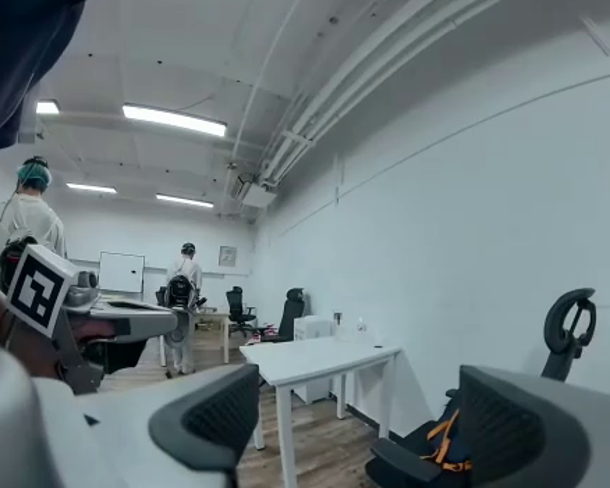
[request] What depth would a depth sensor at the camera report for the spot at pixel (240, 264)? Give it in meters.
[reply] The spot at pixel (240, 264) sits about 5.79m away.
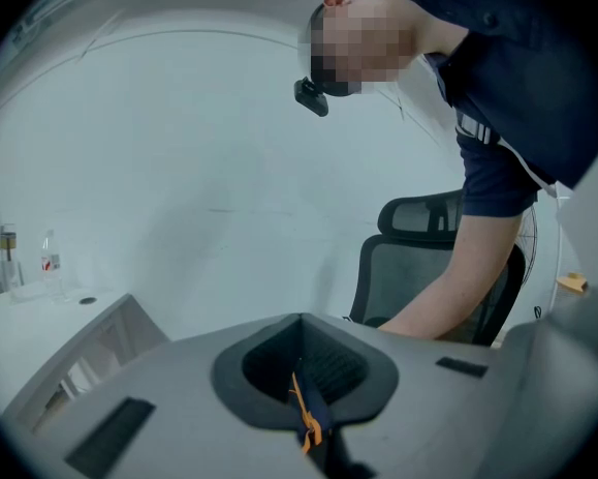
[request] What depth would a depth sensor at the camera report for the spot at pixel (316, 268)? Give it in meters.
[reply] The spot at pixel (316, 268) sits about 0.69m away.
